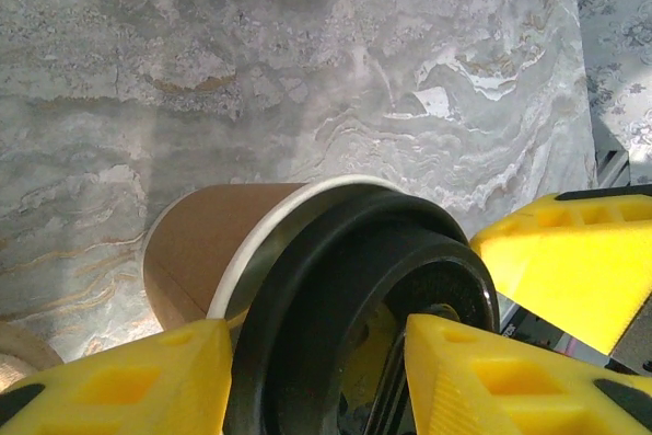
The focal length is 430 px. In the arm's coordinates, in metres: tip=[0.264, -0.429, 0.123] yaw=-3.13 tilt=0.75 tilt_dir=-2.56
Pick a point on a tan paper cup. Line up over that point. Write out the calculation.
Tan paper cup: pixel (198, 244)
Spot straight below the gripper: (313, 339)
Error right in the picture ≈ -0.005 m
Error up in the picture ≈ 0.012 m
Picture right, in the arm's axes = (cos(yaw), sin(yaw)) = (cos(-3.13), sin(-3.13)) = (-1.000, -0.012)
Picture up, in the arm's axes = (-sin(yaw), cos(yaw)) = (0.012, -1.000)
Move = error right × picture right + error up × picture up = -0.005 × (-1.000, -0.012) + 0.012 × (0.012, -1.000) = (0.005, -0.012) m
Goal = tip + move = (0.264, -0.429) + (0.005, -0.012) = (0.269, -0.441) m
Length of the move = √(0.005² + (-0.012)²) = 0.013 m
Already lined up (within 0.02 m)? 0.013 < 0.02, so yes
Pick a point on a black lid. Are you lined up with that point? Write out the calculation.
Black lid: pixel (368, 288)
Spot straight below the gripper: (313, 339)
Error right in the picture ≈ 0.004 m
Error up in the picture ≈ 0.014 m
Picture right, in the arm's axes = (cos(yaw), sin(yaw)) = (cos(-3.13), sin(-3.13)) = (-1.000, -0.012)
Picture up, in the arm's axes = (-sin(yaw), cos(yaw)) = (0.012, -1.000)
Move = error right × picture right + error up × picture up = 0.004 × (-1.000, -0.012) + 0.014 × (0.012, -1.000) = (-0.004, -0.014) m
Goal = tip + move = (0.264, -0.429) + (-0.004, -0.014) = (0.260, -0.443) m
Length of the move = √((-0.004)² + (-0.014)²) = 0.015 m
Lined up (within 0.02 m)? 0.015 < 0.02, so yes
